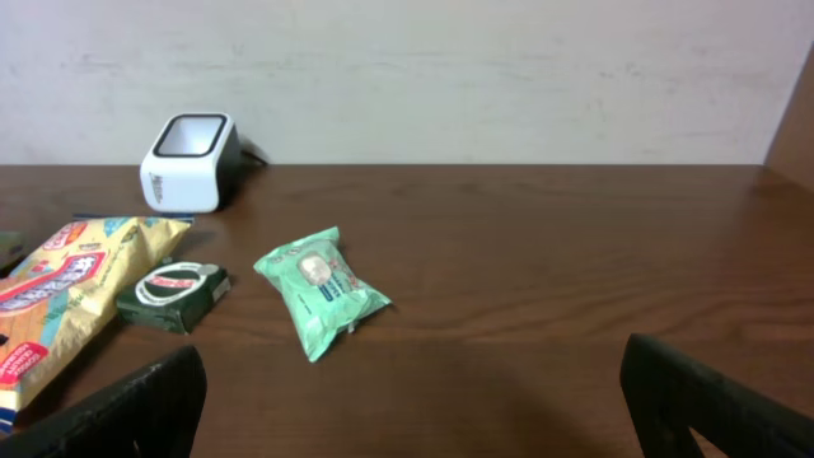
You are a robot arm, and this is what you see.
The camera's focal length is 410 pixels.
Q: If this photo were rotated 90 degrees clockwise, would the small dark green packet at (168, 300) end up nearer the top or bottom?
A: top
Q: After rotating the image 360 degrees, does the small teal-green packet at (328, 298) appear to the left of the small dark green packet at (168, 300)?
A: no
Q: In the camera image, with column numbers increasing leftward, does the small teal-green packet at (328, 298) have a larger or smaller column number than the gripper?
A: larger
